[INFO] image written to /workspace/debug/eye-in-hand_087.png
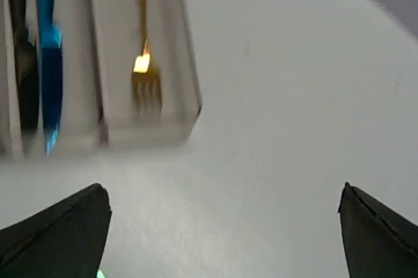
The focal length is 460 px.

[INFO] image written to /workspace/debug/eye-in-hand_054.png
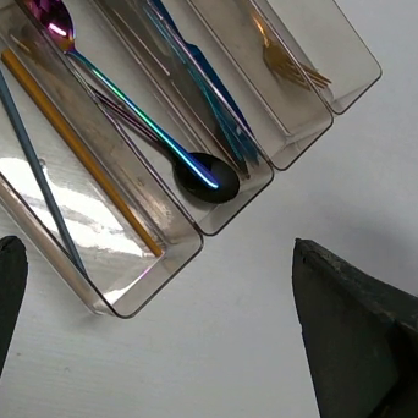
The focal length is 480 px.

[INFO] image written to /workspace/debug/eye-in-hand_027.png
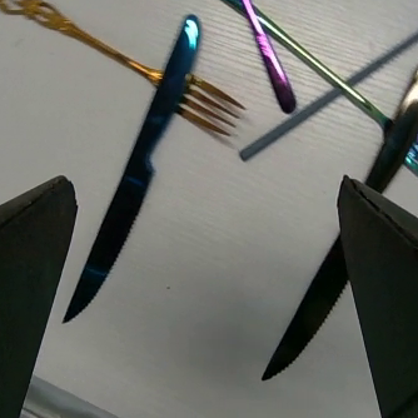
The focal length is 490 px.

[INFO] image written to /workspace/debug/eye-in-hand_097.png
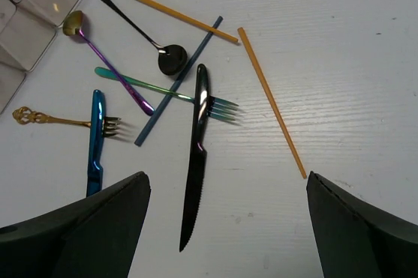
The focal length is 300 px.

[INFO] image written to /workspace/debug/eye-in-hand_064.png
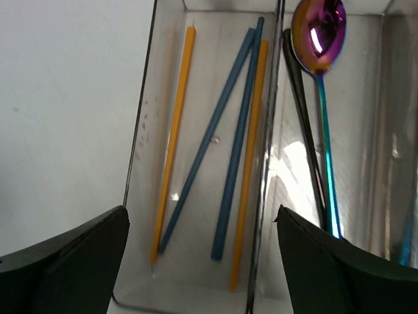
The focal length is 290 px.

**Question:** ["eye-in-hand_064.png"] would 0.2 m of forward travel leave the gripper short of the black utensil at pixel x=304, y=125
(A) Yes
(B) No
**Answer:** B

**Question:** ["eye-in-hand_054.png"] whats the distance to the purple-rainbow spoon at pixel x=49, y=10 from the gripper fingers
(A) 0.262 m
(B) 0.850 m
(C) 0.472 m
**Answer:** A

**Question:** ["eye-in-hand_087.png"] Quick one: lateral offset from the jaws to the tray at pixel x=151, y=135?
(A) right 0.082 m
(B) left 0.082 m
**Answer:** B

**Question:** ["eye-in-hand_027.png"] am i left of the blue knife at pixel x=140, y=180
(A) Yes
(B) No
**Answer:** B

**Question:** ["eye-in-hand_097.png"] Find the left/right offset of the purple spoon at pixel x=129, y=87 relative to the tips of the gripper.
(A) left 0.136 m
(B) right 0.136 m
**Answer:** A

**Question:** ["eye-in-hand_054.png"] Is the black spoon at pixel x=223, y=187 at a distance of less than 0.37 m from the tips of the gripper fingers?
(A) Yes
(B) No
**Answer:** A

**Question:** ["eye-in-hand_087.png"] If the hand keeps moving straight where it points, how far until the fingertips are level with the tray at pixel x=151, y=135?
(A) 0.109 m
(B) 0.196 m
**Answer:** B

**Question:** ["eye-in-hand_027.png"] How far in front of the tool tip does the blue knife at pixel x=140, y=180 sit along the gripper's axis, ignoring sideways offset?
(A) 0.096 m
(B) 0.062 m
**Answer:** A

